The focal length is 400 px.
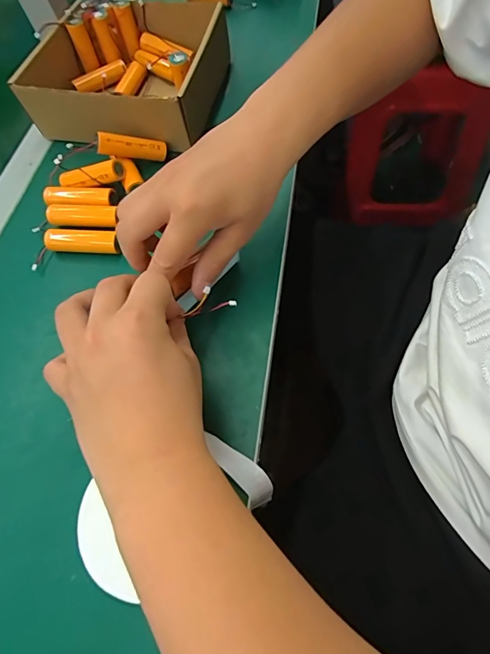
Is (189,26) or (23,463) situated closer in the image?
(23,463)

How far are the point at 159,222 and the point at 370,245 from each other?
1.090 ft

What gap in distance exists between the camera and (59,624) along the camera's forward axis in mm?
298

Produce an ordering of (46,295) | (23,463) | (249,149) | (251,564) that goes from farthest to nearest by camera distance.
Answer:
(46,295) → (23,463) → (249,149) → (251,564)

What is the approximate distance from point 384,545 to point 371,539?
0.01 m

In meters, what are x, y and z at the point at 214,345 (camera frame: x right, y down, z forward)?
(-0.026, 0.013, 0.350)

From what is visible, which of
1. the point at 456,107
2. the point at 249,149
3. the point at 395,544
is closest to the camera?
the point at 249,149

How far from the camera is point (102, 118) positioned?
0.42 m

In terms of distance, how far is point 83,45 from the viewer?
47.7 cm

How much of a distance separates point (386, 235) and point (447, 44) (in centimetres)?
24.2

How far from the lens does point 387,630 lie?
1.329 ft

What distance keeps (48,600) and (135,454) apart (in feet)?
0.55

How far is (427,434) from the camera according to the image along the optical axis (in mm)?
371

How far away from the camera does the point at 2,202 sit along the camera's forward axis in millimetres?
453

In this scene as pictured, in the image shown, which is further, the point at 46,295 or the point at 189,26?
the point at 189,26

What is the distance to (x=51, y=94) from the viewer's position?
1.334 feet

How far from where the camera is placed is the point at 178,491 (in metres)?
0.21

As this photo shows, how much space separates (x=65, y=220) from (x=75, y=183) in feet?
0.15

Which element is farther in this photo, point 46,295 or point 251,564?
point 46,295

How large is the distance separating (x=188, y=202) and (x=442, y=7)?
0.26m

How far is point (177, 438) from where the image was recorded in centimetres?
22.7

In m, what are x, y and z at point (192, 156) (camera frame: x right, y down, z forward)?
(-0.037, -0.123, 0.278)

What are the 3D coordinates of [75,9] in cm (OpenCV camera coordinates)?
(-20.8, -39.1, 46.5)
